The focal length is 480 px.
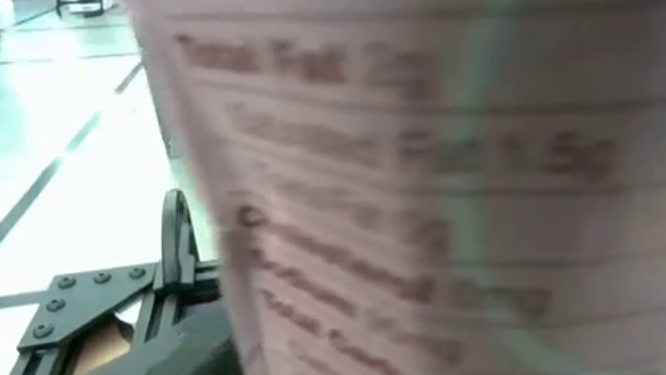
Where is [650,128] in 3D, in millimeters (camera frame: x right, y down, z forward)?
(29, -6, 42)

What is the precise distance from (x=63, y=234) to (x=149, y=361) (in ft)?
7.125

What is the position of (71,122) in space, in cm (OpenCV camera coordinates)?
(-159.4, -39.1, 307.0)

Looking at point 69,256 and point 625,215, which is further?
point 69,256

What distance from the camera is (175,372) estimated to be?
0.062 m

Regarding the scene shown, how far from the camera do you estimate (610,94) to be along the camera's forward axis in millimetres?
42

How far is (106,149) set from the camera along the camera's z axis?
2.719 meters

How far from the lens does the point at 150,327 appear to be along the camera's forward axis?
29.0 cm

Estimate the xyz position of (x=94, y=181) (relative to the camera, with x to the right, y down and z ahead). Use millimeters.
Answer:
(-1132, -24, 2375)

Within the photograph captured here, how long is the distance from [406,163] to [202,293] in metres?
0.296

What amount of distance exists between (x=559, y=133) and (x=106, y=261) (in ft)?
6.458

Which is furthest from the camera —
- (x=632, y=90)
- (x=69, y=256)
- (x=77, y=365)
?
(x=69, y=256)

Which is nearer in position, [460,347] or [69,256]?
[460,347]

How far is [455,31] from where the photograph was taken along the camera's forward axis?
0.144ft

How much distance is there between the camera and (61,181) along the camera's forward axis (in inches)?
93.92

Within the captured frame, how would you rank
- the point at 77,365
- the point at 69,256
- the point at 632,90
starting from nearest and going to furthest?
the point at 632,90
the point at 77,365
the point at 69,256

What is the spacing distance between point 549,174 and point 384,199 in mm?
16

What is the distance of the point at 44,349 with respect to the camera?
28.8cm

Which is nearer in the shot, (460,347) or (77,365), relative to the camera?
(460,347)

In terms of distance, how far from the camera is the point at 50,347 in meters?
0.288

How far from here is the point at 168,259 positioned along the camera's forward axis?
1.108 ft
